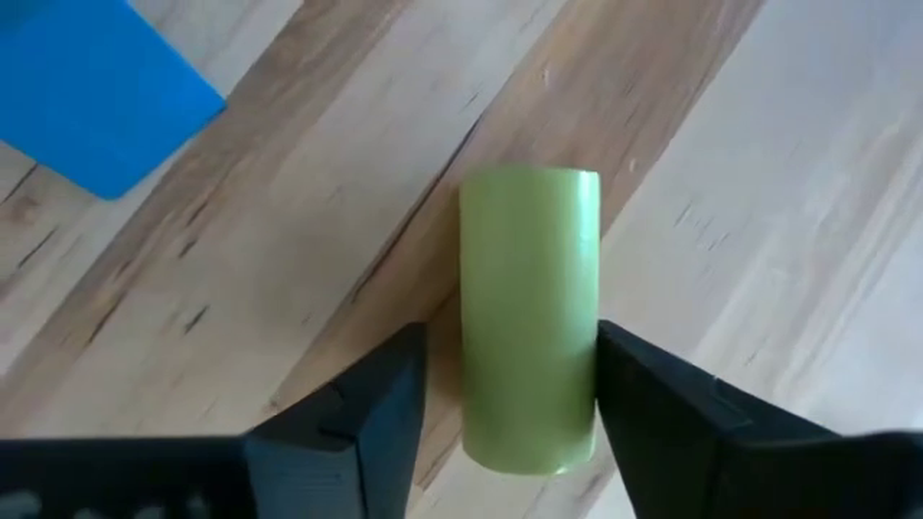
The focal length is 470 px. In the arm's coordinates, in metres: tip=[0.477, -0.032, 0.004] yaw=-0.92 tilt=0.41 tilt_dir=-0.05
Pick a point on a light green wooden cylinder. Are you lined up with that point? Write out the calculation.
Light green wooden cylinder: at (527, 317)
Where the gripper would land: (515, 339)
Error right in the picture ≈ -0.004 m
Error up in the picture ≈ 0.008 m
Picture right, in the arm's axes = (cos(yaw), sin(yaw)) = (cos(-0.92), sin(-0.92)) = (0.606, -0.796)
Picture up, in the arm's axes = (-sin(yaw), cos(yaw)) = (0.796, 0.606)
Move = error right × picture right + error up × picture up = -0.004 × (0.606, -0.796) + 0.008 × (0.796, 0.606) = (0.004, 0.008) m
Target = tip + move = (0.477, -0.032) + (0.004, 0.008) = (0.481, -0.024) m
Length of the move = √(0.004² + 0.008²) = 0.009 m
Lined up (within 0.02 m)? 0.009 < 0.02, so yes
